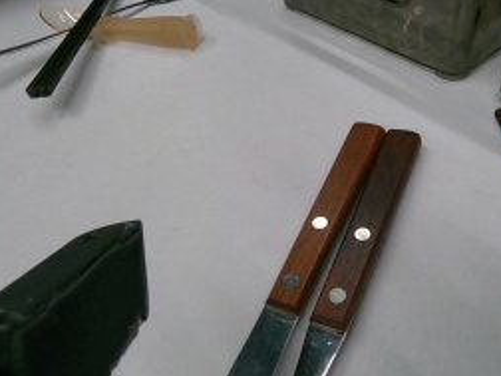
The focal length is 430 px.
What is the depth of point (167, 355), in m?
0.150
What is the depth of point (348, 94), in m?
0.231
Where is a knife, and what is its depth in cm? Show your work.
Location: (283, 305)
Edge pixels: (278, 278), (310, 294)
Size in pixels = √((310 − 278)² + (294 − 278)²) = 36 px
Actual size ≈ 1.3 cm
Distance = focal length × actual size ÷ size in pixels = 430 × 1.3 ÷ 36 = 15.5 cm
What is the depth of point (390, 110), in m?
0.218
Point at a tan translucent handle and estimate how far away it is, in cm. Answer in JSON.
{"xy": [169, 30], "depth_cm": 28.8}
